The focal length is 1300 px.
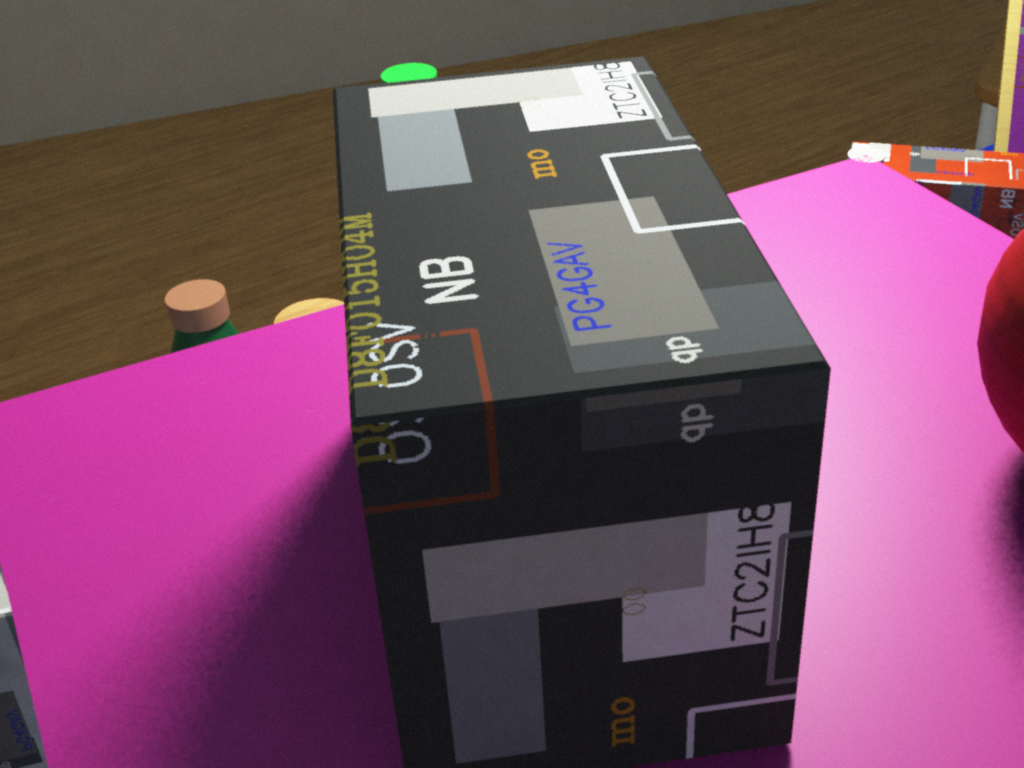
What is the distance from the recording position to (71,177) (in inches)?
109.79

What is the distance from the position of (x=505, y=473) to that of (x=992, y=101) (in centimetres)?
180.3

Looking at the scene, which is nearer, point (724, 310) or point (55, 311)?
point (724, 310)

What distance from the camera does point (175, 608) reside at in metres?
0.250

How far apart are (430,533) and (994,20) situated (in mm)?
3429

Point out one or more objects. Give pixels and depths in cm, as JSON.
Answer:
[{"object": "box", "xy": [571, 423], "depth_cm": 17.2}]

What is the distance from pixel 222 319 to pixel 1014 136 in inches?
24.42

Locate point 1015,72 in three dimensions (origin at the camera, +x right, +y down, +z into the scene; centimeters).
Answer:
(37.0, -22.9, 96.0)

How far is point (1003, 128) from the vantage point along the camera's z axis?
96.5 centimetres

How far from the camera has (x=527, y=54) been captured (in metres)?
3.230

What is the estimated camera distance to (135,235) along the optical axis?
2.556 m

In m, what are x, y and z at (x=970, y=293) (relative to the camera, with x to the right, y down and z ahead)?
(0.115, -0.023, 0.327)

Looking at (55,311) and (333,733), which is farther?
(55,311)

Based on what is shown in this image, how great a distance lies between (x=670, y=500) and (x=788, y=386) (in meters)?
0.023

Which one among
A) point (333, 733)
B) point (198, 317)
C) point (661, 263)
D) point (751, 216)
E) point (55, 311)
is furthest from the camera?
point (55, 311)

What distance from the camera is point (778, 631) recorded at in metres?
0.199

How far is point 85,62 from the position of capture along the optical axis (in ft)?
9.535

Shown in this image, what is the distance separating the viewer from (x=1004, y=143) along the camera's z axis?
966 millimetres
